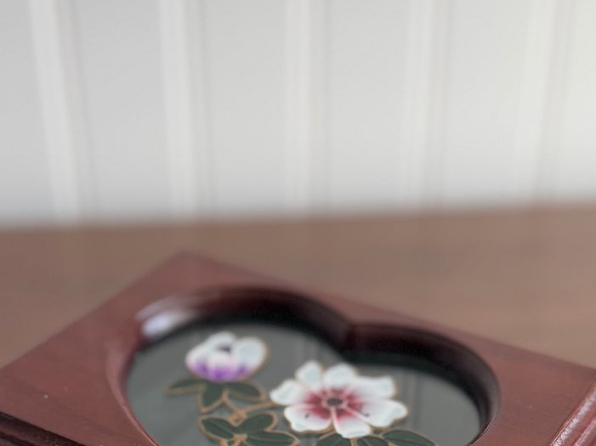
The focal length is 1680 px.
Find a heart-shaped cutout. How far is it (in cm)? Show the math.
Location: (293, 399)
Endpoints: (129, 377), (480, 424)
Apparent span = √((480 − 129)² + (424 − 377)²) = 354 px
True span ≈ 9.2 cm
Depth = focal length × true span / apparent span = 1680 × 9.2 / 354 = 43.7 cm
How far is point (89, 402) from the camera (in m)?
0.422
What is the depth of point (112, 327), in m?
0.452
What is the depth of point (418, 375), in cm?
44.6
